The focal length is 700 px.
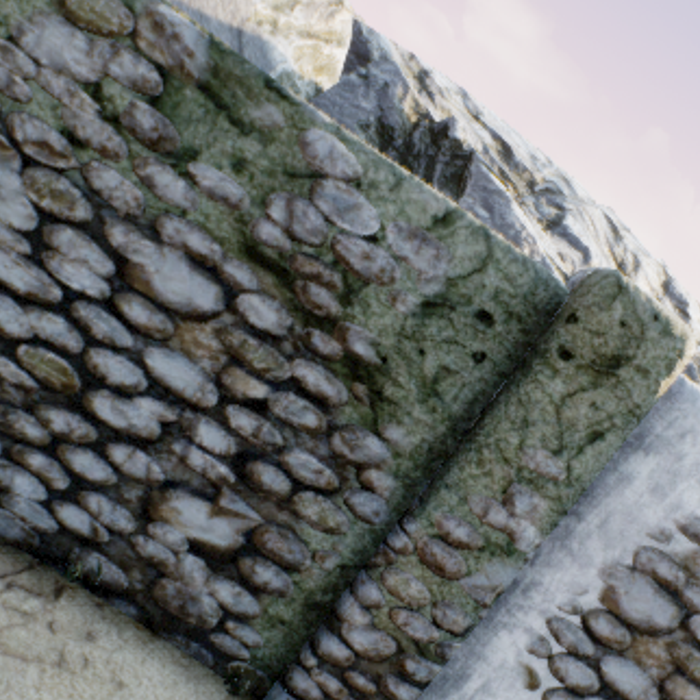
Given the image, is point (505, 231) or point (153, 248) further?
point (505, 231)

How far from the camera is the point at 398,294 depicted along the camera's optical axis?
12.4ft

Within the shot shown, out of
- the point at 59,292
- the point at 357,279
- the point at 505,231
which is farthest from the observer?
the point at 505,231

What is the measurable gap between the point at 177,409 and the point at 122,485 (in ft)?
1.82

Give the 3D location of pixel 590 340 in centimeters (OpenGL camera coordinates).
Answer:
(126, 5, -350)

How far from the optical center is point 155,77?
3856 mm

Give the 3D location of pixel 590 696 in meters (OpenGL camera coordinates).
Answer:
(1.45, -2.09, -3.84)

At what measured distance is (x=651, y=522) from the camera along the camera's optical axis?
3.69 metres

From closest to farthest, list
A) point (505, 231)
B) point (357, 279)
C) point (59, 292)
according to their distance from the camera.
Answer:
point (357, 279) < point (59, 292) < point (505, 231)

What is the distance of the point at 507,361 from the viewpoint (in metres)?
3.72

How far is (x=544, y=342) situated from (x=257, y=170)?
173 centimetres

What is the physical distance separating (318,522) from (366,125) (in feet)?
14.1

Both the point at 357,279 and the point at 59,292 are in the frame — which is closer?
the point at 357,279

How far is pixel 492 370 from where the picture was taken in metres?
3.73

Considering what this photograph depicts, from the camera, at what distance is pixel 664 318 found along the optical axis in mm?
3460

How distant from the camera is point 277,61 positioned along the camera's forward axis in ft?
25.3

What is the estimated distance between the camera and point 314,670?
391 centimetres

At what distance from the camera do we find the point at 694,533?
366 cm

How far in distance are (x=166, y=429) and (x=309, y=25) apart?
20.3 ft

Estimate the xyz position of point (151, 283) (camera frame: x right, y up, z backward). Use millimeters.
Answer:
(-1016, 329, -3965)

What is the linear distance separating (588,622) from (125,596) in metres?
2.72

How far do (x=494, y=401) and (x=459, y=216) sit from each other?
0.99 metres

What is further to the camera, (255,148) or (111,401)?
(111,401)
